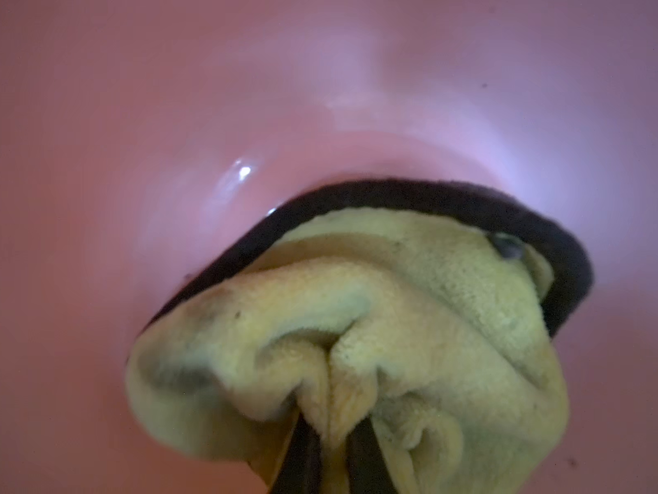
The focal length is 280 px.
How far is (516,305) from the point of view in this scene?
0.304 feet

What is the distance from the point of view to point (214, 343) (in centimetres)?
7.7

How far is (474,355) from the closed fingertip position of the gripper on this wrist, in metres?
0.05

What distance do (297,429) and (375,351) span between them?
0.03m

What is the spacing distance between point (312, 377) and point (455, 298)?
5.3 cm

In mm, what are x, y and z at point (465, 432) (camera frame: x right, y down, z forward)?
(46, 58, 93)

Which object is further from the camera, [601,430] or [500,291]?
[601,430]

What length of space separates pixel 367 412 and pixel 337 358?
2.0cm

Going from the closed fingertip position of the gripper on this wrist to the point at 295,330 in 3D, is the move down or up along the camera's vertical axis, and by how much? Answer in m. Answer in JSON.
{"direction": "up", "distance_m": 0.027}

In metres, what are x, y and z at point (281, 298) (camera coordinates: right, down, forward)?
(-0.014, 0.014, 0.082)

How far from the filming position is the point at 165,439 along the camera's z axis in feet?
0.31

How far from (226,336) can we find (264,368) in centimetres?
1.3

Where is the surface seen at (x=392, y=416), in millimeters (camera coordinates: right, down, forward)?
(21, 51, 89)

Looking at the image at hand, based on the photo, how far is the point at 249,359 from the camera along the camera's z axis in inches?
3.04

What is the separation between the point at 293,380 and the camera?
7.7 centimetres

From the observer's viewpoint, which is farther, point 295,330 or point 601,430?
point 601,430

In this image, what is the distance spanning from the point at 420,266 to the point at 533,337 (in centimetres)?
4.3

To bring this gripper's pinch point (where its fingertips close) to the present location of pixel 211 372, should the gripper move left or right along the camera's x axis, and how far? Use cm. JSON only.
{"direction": "left", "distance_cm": 3.5}

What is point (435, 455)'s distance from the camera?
8.9cm

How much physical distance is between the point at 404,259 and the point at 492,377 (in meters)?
0.04

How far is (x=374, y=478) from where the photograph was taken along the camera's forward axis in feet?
0.21

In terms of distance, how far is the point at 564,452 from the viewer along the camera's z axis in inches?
4.79

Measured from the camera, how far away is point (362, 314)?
0.09 meters

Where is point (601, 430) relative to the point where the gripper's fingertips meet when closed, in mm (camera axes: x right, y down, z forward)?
(119, 24, 26)
